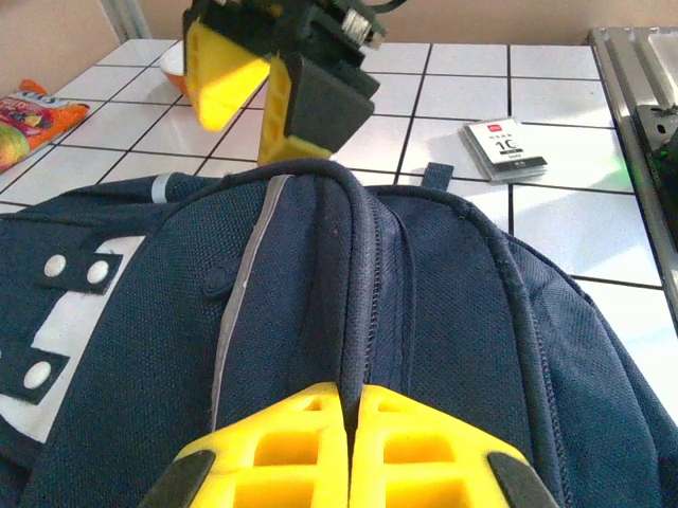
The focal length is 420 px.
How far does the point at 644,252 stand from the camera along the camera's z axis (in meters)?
0.306

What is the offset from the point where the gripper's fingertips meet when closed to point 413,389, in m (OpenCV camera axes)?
(0.019, 0.001, 0.015)

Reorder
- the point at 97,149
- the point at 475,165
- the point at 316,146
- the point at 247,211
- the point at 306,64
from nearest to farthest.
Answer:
the point at 247,211
the point at 306,64
the point at 316,146
the point at 475,165
the point at 97,149

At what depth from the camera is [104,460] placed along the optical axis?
137 millimetres

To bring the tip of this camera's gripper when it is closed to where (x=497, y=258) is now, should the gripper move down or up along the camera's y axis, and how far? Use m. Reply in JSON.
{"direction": "up", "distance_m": 0.033}

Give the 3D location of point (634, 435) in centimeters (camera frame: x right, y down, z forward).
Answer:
(7.7, 4.7, 10.8)

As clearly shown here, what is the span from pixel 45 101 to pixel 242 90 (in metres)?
0.366

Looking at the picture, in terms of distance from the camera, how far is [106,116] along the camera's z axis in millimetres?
520

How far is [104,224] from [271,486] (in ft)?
0.828

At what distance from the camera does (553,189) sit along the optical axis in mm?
359

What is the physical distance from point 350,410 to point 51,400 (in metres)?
0.192

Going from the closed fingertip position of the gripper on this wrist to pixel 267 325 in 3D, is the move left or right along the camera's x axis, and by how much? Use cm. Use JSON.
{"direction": "left", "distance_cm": 2.2}

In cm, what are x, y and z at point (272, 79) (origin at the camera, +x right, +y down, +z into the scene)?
(-3.2, -8.7, 20.6)

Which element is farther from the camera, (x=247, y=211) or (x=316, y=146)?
(x=316, y=146)

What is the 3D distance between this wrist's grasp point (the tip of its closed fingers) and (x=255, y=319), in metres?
0.043

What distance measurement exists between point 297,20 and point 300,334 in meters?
0.143

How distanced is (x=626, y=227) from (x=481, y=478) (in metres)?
0.340

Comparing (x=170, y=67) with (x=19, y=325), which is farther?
(x=170, y=67)

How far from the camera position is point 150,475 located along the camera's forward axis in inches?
5.15

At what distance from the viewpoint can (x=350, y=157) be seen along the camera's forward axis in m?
0.416

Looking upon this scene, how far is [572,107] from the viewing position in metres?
0.440

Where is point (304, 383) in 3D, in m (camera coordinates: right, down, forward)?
(-0.009, 0.034, 0.113)

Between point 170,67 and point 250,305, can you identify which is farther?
point 170,67

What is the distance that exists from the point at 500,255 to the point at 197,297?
102 mm

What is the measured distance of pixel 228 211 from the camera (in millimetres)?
159

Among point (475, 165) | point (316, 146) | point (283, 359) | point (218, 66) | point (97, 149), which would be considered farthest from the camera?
point (97, 149)

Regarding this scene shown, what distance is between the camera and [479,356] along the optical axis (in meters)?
0.110
